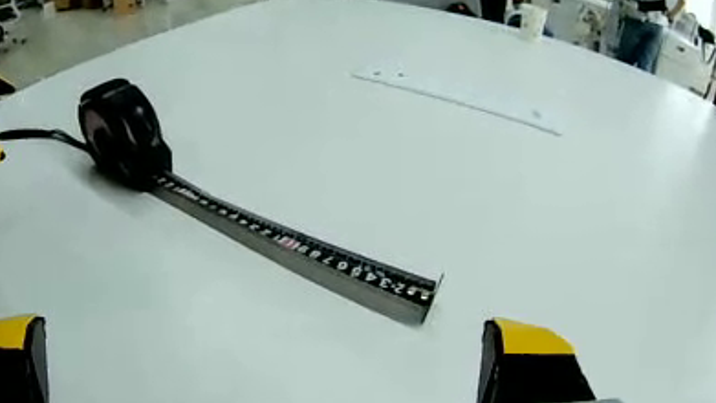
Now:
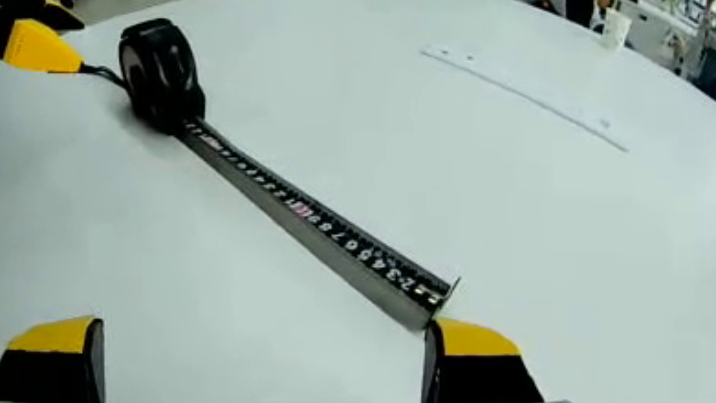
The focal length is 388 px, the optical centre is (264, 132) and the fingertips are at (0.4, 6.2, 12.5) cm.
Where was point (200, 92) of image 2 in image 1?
[165, 147]
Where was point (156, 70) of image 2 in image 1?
[124, 131]
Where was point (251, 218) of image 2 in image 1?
[241, 258]
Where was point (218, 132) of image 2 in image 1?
[190, 183]
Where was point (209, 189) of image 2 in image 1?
[192, 237]
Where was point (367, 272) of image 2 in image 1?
[362, 286]
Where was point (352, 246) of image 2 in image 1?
[343, 266]
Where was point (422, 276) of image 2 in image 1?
[410, 279]
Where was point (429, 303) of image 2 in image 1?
[422, 300]
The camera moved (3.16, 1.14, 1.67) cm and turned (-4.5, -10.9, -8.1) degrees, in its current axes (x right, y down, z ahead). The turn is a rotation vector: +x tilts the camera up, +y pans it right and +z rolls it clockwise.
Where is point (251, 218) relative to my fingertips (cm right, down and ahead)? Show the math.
In image 1: (241, 258)
Lens distortion: small
With the camera's turn undone = (241, 258) rotated by (4.5, 10.9, 8.1) degrees = (299, 226)
Shift in x = 299 - 251 = 48 px
Pixels from centre = 299 - 264 = 35 px
Depth = (focal length * move right - pixels from centre * move ahead) / shift = (388 * 3.16 - 35 * 1.67) / 48 = (1226.08 - 58.45) / 48 = 1167.63 / 48 = 24.3 cm
Right of the camera = (x - centre x) * depth / focal length = (251 - 264) * 24.3 / 388 = -0.8 cm
Down from the camera = (y - centre y) * depth / focal length = (218 - 132) * 24.3 / 388 = 5.4 cm
Offset = (right, down, depth) - fingertips = (-0.8, 5.4, 24.3) - (0.4, 6.2, 12.5) = (-1.2, -0.8, 11.8) cm
If I closed now, would that point be between the fingertips? no
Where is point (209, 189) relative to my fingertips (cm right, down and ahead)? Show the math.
In image 1: (192, 237)
Lens distortion: small
With the camera's turn undone = (192, 237) rotated by (4.5, 10.9, 8.1) degrees = (256, 198)
Shift in x = 256 - 209 = 47 px
Pixels from centre = 256 - 264 = -8 px
Depth = (focal length * move right - pixels from centre * move ahead) / shift = (388 * 3.16 - (-8) * 1.67) / 47 = (1226.08 - (-13.36)) / 47 = 1239.44 / 47 = 26.4 cm
Right of the camera = (x - centre x) * depth / focal length = (209 - 264) * 26.4 / 388 = -3.7 cm
Down from the camera = (y - centre y) * depth / focal length = (189 - 132) * 26.4 / 388 = 3.9 cm
Offset = (right, down, depth) - fingertips = (-3.7, 3.9, 26.4) - (0.4, 6.2, 12.5) = (-4.1, -2.3, 13.9) cm
If I closed now, would that point be between the fingertips? no
